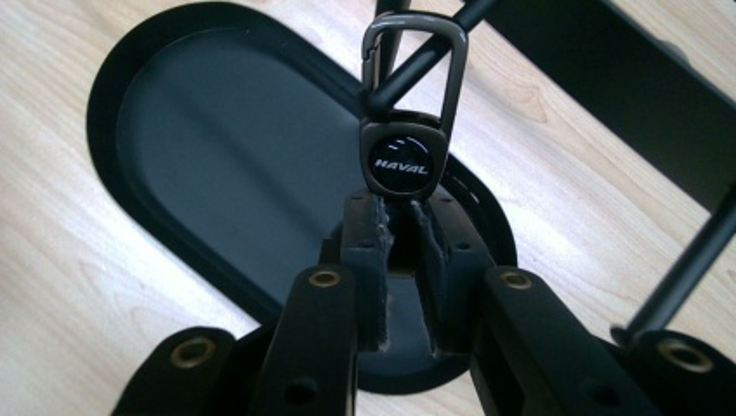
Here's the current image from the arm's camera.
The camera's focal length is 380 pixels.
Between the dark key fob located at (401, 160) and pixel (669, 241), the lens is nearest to the dark key fob located at (401, 160).
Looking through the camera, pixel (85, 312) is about 25 centimetres away.
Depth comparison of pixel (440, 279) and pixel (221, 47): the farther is pixel (221, 47).
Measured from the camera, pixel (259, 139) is 26 centimetres away.
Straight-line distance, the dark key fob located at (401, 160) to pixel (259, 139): 19 centimetres.
